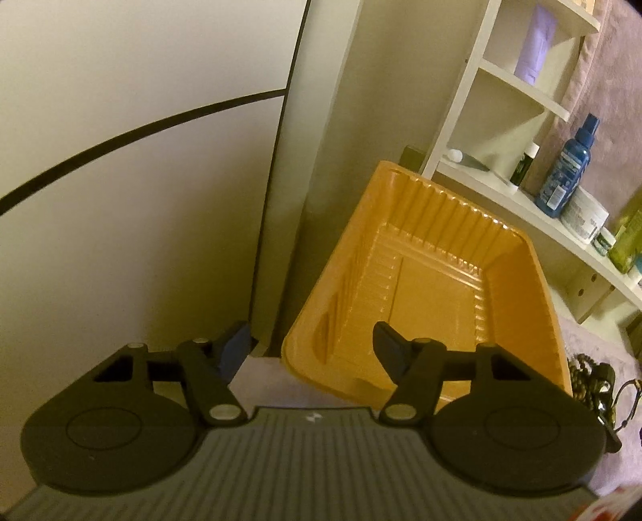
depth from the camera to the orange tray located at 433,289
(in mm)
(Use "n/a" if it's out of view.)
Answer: 297
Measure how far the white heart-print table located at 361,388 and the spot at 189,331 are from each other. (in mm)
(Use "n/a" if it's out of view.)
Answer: n/a
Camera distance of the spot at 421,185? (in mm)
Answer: 322
